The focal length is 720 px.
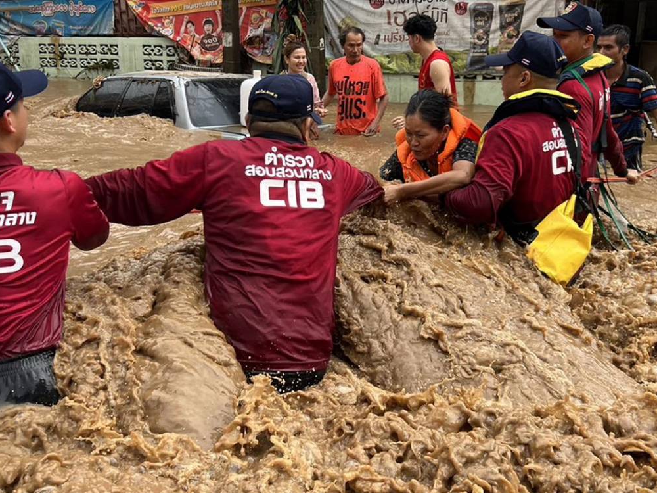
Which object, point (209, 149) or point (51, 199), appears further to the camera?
point (209, 149)

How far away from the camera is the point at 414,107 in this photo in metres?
3.72

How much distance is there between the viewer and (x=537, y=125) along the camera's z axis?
146 inches

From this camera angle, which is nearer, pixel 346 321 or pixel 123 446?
pixel 123 446

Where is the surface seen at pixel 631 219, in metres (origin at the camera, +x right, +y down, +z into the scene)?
(2.43, -0.22, 5.80)

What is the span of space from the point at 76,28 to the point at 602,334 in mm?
15978

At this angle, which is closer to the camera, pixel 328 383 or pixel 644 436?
pixel 644 436

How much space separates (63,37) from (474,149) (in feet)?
51.1

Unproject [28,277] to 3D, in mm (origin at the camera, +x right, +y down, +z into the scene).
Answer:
(-995, 101, 2400)

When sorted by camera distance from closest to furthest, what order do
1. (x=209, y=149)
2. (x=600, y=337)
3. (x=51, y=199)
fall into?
(x=51, y=199)
(x=209, y=149)
(x=600, y=337)

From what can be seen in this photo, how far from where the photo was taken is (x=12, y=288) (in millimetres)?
2375

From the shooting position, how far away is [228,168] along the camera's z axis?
9.30 ft

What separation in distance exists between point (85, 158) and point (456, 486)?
6615 millimetres

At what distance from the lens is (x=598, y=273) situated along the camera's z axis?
4274 millimetres

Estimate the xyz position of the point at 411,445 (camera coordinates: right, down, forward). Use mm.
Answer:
(262, 626, 2277)

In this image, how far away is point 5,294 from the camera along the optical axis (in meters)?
2.36

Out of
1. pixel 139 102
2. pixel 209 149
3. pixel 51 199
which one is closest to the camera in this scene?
pixel 51 199

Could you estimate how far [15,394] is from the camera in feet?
7.85

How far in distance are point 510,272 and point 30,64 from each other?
17.0 m

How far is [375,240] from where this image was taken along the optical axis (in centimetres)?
362

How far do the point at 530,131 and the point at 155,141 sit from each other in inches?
207

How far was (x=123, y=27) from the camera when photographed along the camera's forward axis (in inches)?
643

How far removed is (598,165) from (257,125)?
315 centimetres
